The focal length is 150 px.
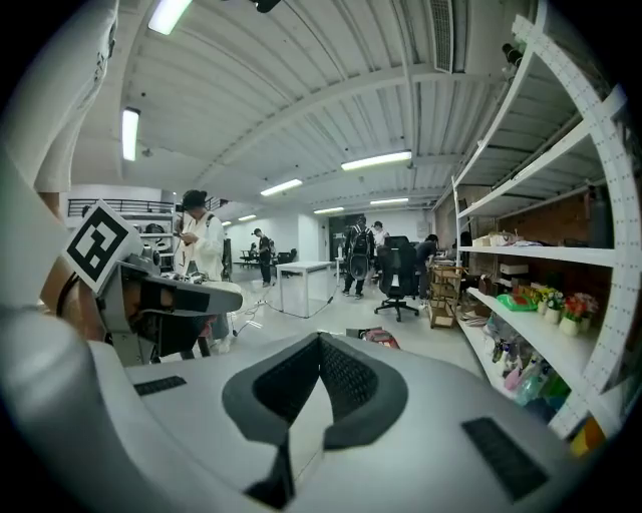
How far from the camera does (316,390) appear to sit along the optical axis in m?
0.894

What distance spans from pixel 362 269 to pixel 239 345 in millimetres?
2200

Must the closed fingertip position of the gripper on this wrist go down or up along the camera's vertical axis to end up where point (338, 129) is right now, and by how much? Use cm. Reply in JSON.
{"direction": "up", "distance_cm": 209.9}

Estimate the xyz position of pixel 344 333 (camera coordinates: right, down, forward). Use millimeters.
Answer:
(299, 856, 1673)

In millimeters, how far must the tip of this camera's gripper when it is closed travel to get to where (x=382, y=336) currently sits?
962

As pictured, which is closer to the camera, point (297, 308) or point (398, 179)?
point (297, 308)

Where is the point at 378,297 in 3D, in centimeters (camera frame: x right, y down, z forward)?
(120.3, 74.4, 291.3)

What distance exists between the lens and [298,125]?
1820mm

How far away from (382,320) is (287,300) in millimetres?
1770

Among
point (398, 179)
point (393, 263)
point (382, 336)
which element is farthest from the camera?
point (398, 179)

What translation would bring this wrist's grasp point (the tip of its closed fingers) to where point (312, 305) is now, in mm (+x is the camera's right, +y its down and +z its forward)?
(-111, 740, 2519)

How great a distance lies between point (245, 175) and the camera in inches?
121.67

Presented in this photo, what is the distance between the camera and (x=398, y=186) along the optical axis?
13.332 feet

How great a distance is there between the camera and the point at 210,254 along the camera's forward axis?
3.748ft

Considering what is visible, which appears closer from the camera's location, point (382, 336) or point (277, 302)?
point (382, 336)

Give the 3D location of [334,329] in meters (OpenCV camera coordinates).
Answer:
(0.191, 0.853, 1.782)

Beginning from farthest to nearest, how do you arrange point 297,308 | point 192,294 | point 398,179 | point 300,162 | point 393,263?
point 398,179, point 300,162, point 297,308, point 393,263, point 192,294

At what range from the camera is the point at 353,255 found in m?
2.676

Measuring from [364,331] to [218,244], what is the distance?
54.09 inches

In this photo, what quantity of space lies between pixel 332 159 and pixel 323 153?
29.6 centimetres

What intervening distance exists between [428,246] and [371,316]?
1.715m

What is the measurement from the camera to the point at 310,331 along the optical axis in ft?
5.758

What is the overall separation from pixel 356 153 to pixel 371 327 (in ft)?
10.019

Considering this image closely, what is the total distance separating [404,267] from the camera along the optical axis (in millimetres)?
1808

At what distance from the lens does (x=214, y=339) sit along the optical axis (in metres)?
1.226

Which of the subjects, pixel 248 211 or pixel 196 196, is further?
pixel 248 211

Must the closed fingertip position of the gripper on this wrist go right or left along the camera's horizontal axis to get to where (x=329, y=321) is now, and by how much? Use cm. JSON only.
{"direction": "right", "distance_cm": 14.9}
